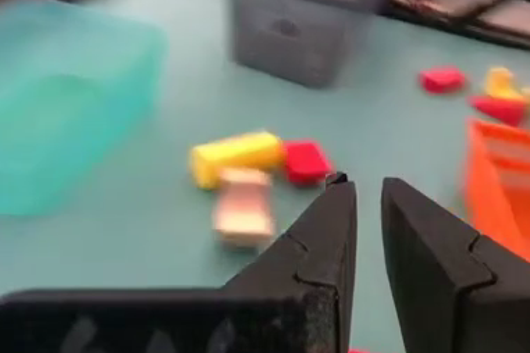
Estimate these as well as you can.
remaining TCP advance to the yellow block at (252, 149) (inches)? About 7.7 inches.
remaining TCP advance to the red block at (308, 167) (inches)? About 7.5 inches.
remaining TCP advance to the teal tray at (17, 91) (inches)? About 10.1 inches.
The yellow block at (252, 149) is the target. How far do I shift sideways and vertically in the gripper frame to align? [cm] It's 6.5 centimetres left and 7.5 centimetres down.
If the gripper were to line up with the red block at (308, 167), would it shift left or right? Looks like left.
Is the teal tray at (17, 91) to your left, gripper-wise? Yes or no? yes
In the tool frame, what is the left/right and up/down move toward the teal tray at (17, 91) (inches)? It's 10.6 inches left and 2.0 inches down.
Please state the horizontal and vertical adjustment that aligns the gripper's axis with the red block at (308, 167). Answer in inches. It's 1.0 inches left and 3.4 inches down.
